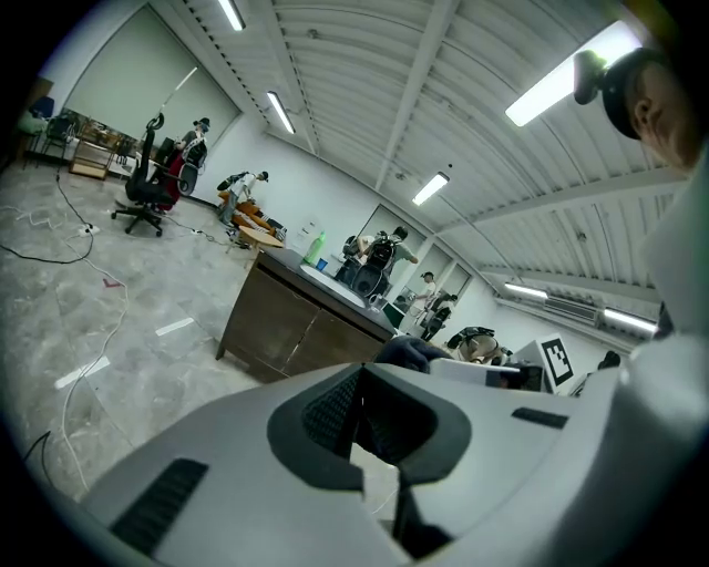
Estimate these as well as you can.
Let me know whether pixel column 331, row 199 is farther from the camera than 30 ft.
no
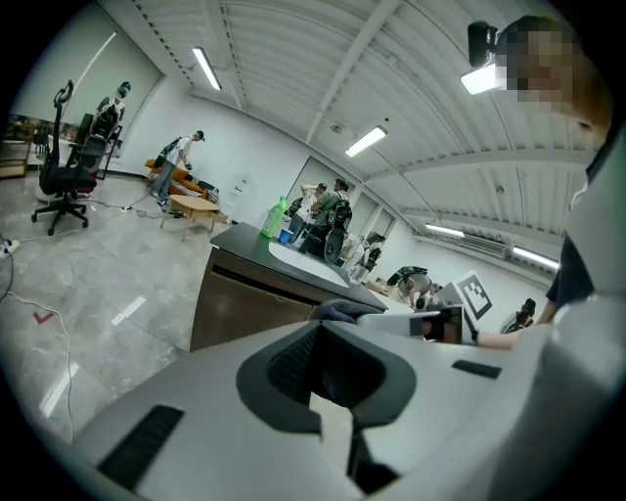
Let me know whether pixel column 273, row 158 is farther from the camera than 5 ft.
yes
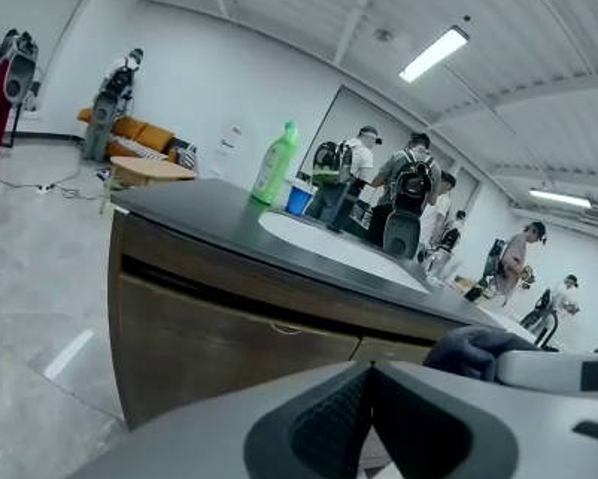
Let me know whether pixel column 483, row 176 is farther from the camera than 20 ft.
no
